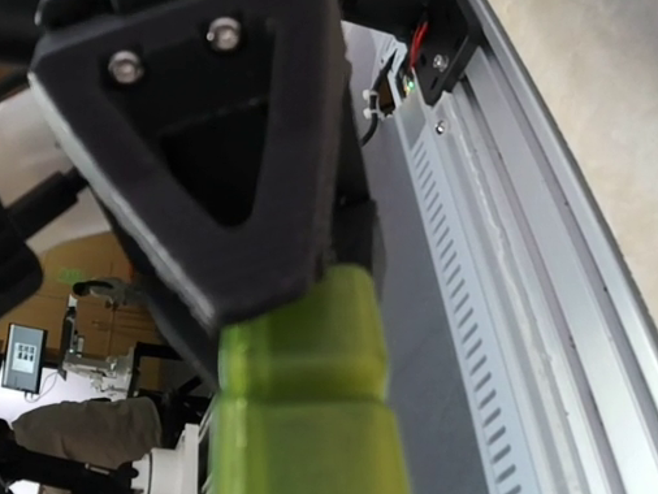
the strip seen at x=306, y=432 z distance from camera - 8.1 centimetres
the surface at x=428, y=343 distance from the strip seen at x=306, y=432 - 34.9 centimetres
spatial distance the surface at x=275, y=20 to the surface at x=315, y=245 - 5.1 centimetres
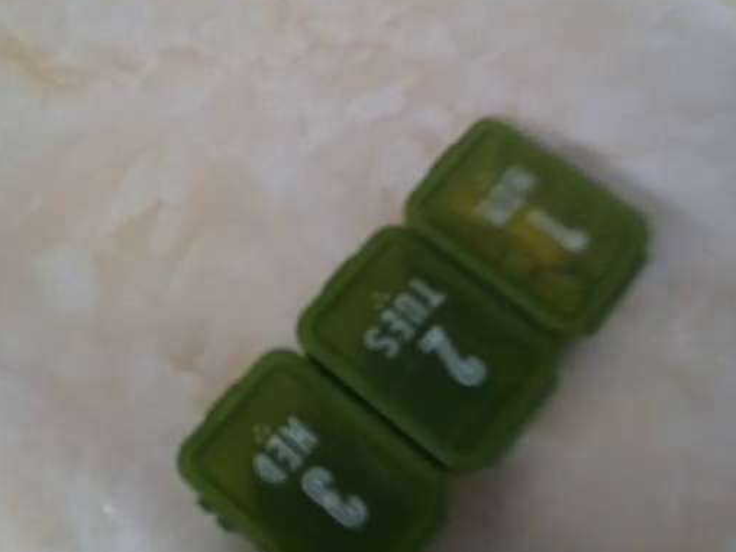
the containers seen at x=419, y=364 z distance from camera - 12.1 centimetres
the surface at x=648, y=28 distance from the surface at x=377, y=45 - 6.8 centimetres
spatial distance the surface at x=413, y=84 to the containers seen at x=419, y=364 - 7.6 centimetres
